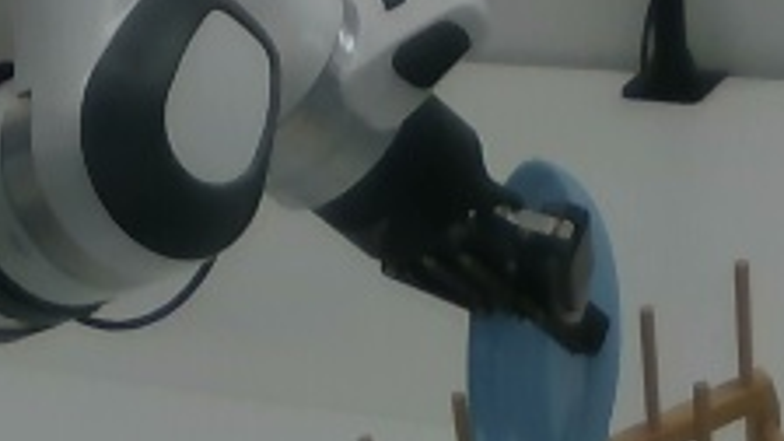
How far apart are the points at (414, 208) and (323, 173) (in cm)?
4.9
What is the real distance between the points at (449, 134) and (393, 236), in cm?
5.0
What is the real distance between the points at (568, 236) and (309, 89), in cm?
14.3
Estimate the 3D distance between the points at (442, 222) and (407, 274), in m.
0.094
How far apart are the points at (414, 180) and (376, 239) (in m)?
0.035
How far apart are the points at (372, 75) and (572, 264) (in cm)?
13.4
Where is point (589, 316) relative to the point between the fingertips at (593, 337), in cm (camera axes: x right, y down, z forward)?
-0.4, -0.8, -2.3
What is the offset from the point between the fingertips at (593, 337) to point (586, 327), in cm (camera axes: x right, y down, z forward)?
-0.6, -0.3, -2.4
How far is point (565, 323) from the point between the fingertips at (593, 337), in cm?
2.9
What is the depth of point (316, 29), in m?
0.868
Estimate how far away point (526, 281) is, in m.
0.986
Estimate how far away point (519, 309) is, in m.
1.012
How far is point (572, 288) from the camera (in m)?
0.966
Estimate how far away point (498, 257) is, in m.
0.967
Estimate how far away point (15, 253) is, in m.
0.826
